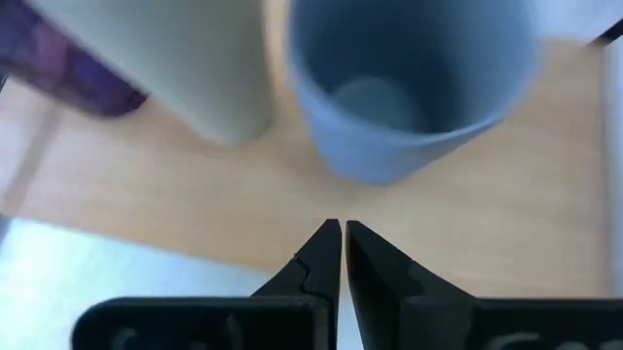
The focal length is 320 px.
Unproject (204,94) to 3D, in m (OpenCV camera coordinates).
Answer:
(-0.046, -0.035, 0.132)

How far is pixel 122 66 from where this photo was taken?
0.359 feet

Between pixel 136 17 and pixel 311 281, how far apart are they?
0.264 feet

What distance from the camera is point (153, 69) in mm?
108

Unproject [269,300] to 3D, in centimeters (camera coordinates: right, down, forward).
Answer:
(-0.5, 1.4, 3.5)

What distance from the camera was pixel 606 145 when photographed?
8.00 inches

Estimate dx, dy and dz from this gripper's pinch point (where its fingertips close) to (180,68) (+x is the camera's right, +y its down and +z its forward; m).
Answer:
(-0.057, -0.058, 0.000)

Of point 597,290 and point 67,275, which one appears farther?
point 67,275

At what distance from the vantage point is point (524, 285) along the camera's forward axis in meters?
0.18

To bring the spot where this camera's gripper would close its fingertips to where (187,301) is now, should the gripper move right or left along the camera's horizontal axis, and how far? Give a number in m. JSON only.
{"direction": "left", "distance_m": 0.024}

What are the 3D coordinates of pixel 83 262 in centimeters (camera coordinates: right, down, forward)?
(-25.0, 9.1, 33.7)

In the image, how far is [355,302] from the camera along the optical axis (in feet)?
0.29

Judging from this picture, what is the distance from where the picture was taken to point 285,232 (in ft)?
0.63

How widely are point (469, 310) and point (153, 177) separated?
205mm

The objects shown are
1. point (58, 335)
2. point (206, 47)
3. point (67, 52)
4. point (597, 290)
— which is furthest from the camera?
point (58, 335)

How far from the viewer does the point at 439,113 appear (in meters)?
0.18

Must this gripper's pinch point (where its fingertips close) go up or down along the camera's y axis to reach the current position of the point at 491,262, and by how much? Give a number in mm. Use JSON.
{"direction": "down", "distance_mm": 31}

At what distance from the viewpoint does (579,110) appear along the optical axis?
8.24 inches

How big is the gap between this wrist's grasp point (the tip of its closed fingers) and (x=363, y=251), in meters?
0.03

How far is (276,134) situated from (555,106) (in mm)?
188

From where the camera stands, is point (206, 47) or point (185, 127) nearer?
point (206, 47)

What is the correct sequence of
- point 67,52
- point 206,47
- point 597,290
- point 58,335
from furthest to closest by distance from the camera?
point 58,335 > point 597,290 > point 67,52 > point 206,47

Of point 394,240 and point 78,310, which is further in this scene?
point 78,310

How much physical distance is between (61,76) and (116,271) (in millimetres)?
247

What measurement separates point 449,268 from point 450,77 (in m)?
0.11

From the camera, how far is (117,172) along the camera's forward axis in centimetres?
20.2
